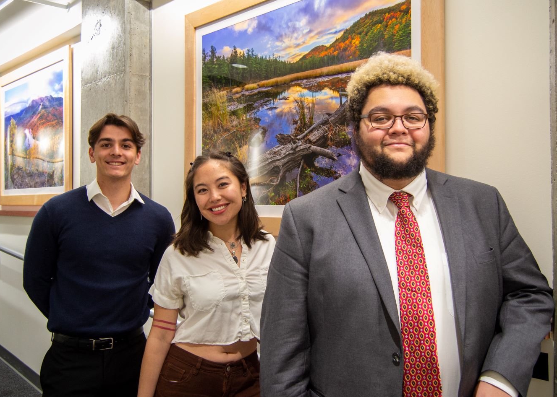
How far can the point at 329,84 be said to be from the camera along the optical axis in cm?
224

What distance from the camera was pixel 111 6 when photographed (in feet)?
11.5

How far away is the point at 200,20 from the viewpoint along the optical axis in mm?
2917

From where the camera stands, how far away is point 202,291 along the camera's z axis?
1879mm

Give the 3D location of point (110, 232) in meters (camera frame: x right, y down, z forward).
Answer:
(-0.84, 0.17, 2.40)

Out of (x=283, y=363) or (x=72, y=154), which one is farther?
(x=72, y=154)

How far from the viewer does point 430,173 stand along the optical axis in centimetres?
157

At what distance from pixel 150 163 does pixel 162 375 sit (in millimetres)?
1840

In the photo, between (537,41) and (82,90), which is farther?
(82,90)

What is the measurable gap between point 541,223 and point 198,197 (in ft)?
4.21

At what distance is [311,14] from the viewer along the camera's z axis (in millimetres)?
2343

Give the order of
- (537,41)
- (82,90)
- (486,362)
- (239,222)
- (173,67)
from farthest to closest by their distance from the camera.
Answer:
(82,90) > (173,67) > (239,222) > (537,41) > (486,362)

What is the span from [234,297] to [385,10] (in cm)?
137

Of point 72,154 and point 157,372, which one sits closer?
point 157,372

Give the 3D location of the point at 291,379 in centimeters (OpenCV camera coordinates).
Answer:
(4, 55, 145)

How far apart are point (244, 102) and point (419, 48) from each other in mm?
1086

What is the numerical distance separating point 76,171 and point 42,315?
147 cm

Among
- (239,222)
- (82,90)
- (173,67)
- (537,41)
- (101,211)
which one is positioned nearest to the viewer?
(537,41)

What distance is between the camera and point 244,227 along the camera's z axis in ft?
6.61

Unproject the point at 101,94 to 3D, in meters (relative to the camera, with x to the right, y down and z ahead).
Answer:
(-1.34, -0.78, 3.62)

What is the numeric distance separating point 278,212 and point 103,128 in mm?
996

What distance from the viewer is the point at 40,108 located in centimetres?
466

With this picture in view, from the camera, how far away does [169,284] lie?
6.26 ft
